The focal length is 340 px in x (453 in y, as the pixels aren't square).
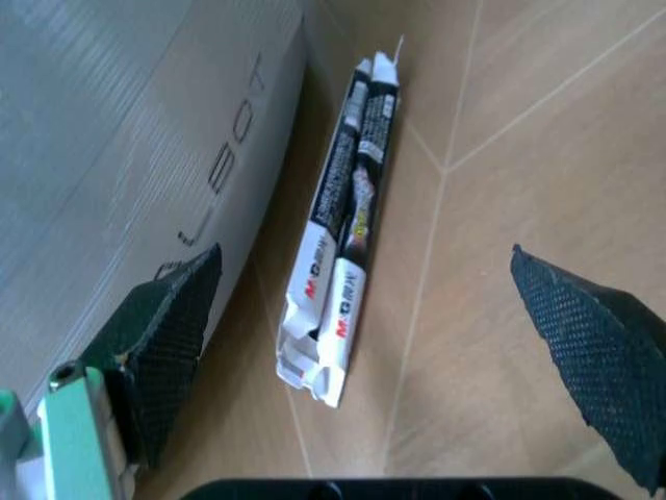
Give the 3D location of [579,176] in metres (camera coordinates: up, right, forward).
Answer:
(0.034, 0.152, 0.201)

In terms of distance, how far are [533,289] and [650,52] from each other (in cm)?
21.5

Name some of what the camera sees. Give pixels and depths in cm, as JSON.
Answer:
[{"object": "black-white tube", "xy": [341, 278], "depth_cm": 20.4}]

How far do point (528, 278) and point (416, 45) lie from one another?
238 millimetres

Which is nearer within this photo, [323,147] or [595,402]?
[595,402]

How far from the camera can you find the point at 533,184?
20.9 cm

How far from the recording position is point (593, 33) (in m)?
0.238

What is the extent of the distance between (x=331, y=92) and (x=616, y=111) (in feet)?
0.692

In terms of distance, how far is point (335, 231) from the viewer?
0.210 meters

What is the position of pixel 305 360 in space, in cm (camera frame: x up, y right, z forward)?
(-4.8, -1.4, 19.7)

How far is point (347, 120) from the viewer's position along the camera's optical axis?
23.9cm

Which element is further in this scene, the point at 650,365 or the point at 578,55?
the point at 578,55

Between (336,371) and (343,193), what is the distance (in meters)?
0.084

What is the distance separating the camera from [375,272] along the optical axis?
22.4 centimetres

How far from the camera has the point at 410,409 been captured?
184mm

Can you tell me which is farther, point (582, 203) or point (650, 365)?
point (582, 203)

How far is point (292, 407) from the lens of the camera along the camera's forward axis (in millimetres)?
209

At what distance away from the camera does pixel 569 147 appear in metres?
0.211
